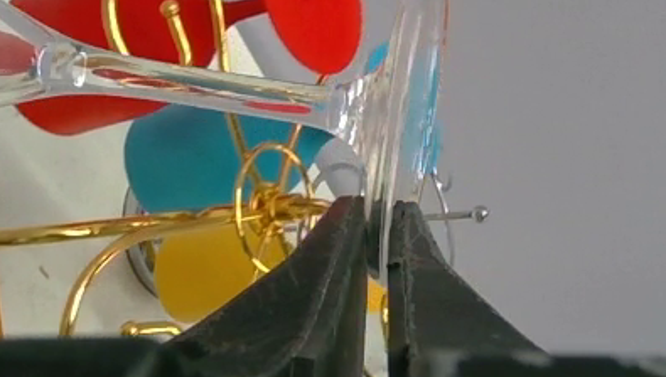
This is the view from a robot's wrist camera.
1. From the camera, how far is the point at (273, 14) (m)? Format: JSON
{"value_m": 0.297}
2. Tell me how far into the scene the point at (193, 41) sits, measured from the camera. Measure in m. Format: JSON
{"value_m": 0.343}
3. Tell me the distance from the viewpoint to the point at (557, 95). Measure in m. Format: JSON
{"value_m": 0.744}
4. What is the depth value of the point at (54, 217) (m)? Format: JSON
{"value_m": 0.611}
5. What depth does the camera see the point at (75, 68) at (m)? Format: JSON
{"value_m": 0.164}
